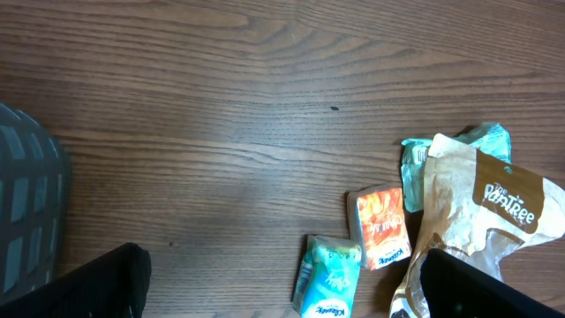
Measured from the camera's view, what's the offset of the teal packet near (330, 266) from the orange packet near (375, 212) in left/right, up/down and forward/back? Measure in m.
Left by 0.046 m / down by 0.045 m / back by 0.019 m.
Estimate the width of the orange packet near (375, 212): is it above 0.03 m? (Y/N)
Y.
